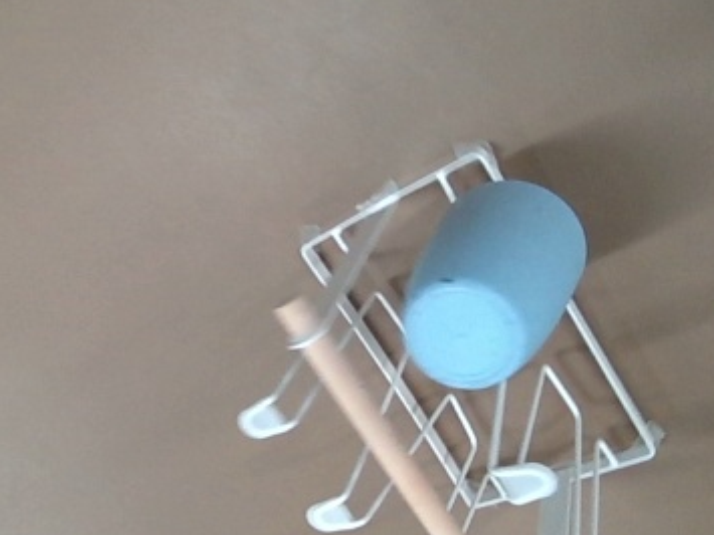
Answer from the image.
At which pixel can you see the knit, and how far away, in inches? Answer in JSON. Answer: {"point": null, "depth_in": null}
Where in the image can you see the wooden rod? Answer in JSON. Answer: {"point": [405, 479]}
How far would I have to move to get from pixel (610,521) to pixel (274,467) in a straight line? Give it in inches. No need to be exact. Answer in JSON. Answer: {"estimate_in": 10}
In the actual world, pixel (214,242) is how far from pixel (495,103)? Give it in inches. No need to be exact. Answer in JSON. Answer: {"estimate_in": 8}
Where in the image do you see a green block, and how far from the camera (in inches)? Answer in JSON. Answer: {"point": null, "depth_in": null}
